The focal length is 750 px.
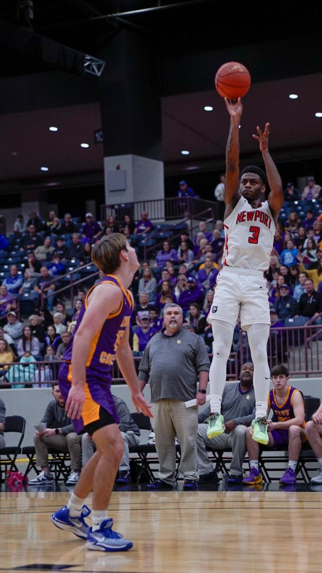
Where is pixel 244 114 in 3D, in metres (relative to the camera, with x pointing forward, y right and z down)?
(22.75, 2.51, -5.19)

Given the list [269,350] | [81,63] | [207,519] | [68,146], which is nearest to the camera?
[207,519]

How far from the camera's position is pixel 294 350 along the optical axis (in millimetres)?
11500

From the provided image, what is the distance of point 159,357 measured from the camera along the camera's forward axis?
871cm

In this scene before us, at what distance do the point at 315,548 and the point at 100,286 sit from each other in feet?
6.62

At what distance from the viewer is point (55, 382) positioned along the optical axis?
1023 centimetres

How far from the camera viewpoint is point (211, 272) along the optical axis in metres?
15.3

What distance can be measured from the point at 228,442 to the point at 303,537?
4240 millimetres

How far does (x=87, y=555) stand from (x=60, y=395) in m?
5.76

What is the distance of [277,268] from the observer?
14.3 meters

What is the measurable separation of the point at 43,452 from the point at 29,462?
1.31 metres

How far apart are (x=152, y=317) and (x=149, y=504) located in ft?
22.2

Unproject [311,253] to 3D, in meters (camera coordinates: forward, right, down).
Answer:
(14.67, 2.93, -0.63)

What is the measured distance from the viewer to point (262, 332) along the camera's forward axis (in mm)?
6137

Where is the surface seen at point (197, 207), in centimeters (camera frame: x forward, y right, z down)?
(2208, 106, -232)

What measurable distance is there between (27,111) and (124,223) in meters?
5.15

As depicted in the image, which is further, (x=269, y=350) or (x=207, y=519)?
(x=269, y=350)

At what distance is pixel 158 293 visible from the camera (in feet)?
49.9

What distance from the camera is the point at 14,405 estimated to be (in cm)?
1286

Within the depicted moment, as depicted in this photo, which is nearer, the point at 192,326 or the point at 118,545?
the point at 118,545

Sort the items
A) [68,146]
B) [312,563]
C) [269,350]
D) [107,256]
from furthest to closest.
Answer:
1. [68,146]
2. [269,350]
3. [107,256]
4. [312,563]

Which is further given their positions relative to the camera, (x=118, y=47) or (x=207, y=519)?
(x=118, y=47)

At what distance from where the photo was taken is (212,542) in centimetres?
468
